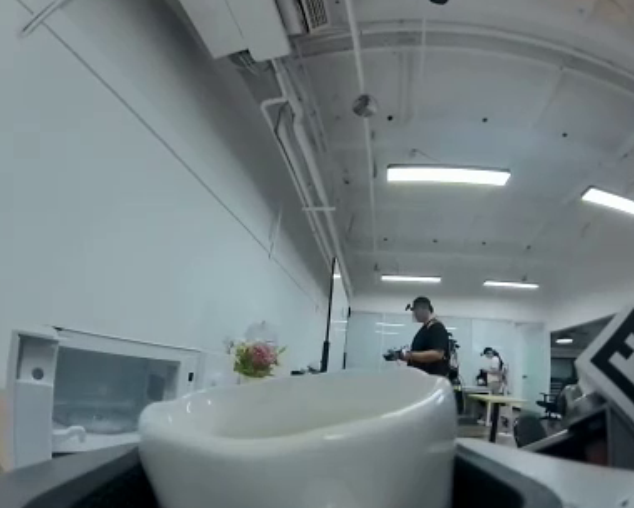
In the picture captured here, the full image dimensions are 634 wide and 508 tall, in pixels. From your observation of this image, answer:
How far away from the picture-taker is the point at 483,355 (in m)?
4.590

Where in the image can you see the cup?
(297, 460)

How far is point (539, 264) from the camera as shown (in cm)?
500.0

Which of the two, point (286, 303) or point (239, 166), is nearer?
point (239, 166)

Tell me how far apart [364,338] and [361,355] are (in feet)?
1.250

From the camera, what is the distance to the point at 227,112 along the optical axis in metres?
2.142

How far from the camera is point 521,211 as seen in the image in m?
3.854

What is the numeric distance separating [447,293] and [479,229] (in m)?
1.640

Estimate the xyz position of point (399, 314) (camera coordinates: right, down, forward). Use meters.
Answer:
(1.854, 1.300, 5.348)

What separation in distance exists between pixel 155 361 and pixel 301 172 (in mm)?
2369

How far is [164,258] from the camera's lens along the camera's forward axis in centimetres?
138.4

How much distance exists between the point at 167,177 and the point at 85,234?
658mm

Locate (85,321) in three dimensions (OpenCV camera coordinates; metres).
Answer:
(-1.027, 0.239, 0.845)

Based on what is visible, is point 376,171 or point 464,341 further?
point 464,341

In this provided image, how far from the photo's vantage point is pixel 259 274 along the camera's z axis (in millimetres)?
2616

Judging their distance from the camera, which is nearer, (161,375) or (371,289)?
(161,375)

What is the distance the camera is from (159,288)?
1.315m

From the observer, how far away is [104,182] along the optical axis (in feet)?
3.328
